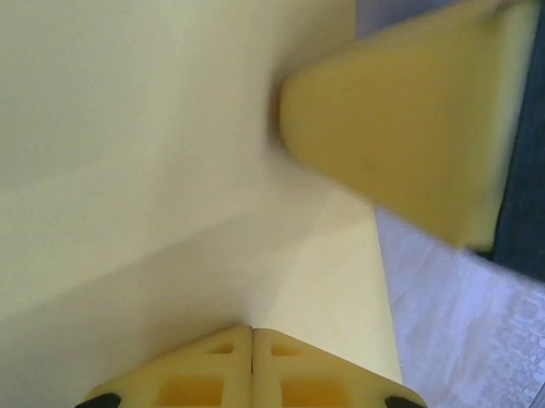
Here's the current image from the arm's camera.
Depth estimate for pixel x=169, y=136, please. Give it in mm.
69 millimeters.
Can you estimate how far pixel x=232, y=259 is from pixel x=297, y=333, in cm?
3.5 centimeters.
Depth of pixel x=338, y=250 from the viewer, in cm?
11.2 centimeters.
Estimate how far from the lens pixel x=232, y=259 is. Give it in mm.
86 millimeters.
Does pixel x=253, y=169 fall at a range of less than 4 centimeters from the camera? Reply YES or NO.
NO.
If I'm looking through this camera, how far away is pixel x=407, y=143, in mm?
64 millimeters.
